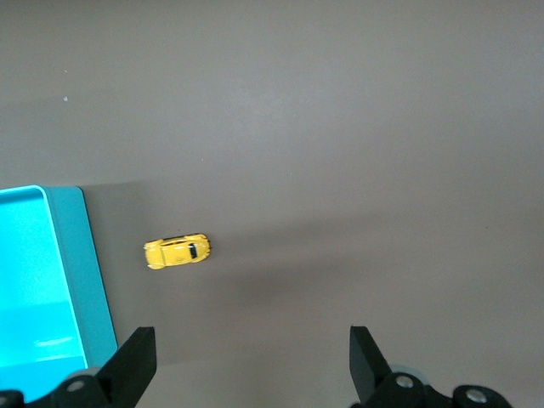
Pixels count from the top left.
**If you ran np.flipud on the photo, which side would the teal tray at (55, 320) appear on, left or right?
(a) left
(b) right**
a

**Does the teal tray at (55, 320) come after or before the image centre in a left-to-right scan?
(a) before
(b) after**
a

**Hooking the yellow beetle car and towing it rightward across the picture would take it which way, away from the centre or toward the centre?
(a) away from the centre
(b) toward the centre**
b

